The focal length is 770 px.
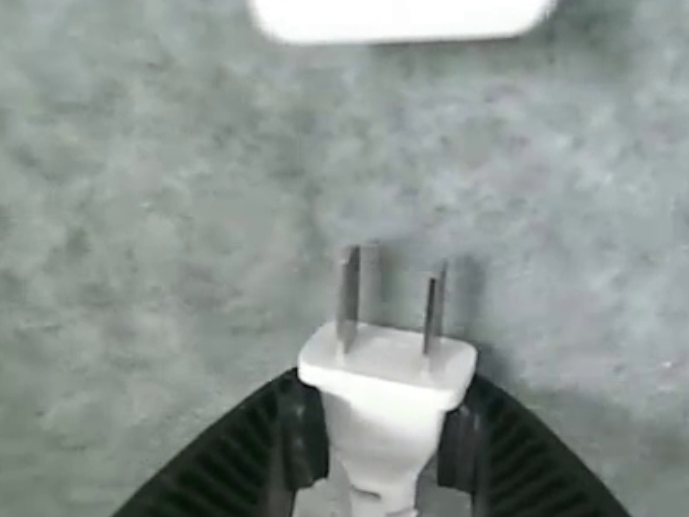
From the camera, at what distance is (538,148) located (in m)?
0.10

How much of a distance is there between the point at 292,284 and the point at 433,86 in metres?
0.04

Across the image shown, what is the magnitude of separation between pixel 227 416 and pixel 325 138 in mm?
41

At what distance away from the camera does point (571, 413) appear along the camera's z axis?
0.12 m

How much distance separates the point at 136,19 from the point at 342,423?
63 mm

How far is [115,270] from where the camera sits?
12.9 cm

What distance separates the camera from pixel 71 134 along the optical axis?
0.12m

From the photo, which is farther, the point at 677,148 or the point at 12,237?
the point at 12,237

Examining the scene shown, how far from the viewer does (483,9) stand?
0.07 metres

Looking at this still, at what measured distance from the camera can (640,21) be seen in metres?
0.09

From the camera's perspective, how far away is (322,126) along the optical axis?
0.11m

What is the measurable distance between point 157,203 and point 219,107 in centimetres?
2.0

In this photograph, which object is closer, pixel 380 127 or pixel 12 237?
pixel 380 127

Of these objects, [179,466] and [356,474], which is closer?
[179,466]

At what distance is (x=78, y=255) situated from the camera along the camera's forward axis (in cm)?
13.0

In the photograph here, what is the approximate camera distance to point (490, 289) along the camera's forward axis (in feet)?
0.37

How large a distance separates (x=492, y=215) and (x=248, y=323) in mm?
44

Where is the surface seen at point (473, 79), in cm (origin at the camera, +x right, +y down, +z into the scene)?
(1.6, -2.3, 9.8)

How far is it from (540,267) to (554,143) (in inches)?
0.72

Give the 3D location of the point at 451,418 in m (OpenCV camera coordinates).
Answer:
(0.015, 0.023, 0.111)

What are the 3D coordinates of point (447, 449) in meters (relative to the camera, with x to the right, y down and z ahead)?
(0.015, 0.028, 0.112)
